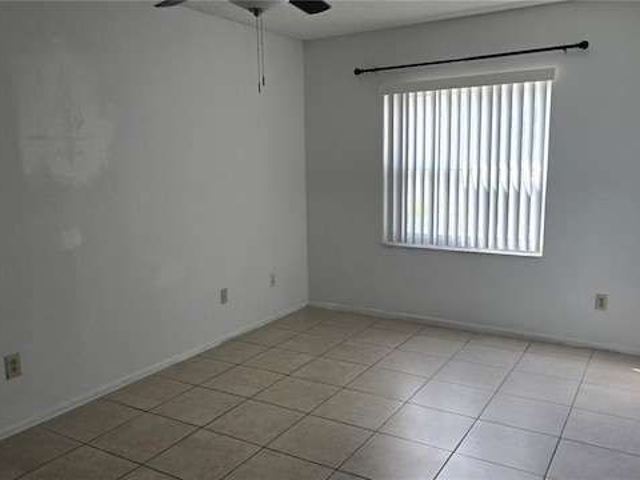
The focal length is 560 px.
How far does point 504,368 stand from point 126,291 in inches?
96.1

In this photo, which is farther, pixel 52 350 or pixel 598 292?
pixel 598 292

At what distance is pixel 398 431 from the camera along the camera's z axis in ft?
9.28

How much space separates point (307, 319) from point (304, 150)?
59.1 inches

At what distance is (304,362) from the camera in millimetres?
3813

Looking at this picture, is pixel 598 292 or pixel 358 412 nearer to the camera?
pixel 358 412

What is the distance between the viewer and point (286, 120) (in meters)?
4.79

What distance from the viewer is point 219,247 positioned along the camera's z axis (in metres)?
4.17

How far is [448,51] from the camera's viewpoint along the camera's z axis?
14.0 ft

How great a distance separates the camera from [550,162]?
13.0ft

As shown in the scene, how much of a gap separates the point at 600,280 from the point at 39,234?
3.55 meters

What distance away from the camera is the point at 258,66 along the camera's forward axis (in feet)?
14.5

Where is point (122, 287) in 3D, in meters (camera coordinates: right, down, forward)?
(-1.21, 0.29, 3.41)

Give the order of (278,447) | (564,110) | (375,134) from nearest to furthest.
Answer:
1. (278,447)
2. (564,110)
3. (375,134)

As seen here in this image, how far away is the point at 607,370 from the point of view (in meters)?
3.59

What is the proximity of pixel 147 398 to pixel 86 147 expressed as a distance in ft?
4.84

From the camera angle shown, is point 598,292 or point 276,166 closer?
point 598,292

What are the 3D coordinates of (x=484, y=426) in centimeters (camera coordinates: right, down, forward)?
(84, 94, 287)

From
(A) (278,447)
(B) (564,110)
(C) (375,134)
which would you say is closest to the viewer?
(A) (278,447)

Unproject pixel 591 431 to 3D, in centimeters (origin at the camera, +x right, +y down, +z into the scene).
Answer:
(134, 95, 280)

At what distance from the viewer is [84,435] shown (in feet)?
9.23

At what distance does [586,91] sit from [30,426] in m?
3.93

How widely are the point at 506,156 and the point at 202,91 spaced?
2.23 m
